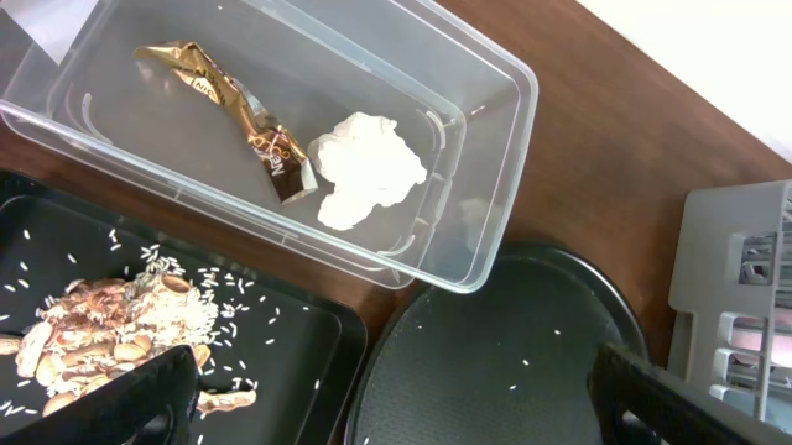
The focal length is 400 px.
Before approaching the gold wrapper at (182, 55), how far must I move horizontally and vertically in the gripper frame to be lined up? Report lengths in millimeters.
149 mm to the left, 55 mm up.
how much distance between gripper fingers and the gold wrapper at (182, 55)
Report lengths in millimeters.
Approximately 280 mm.
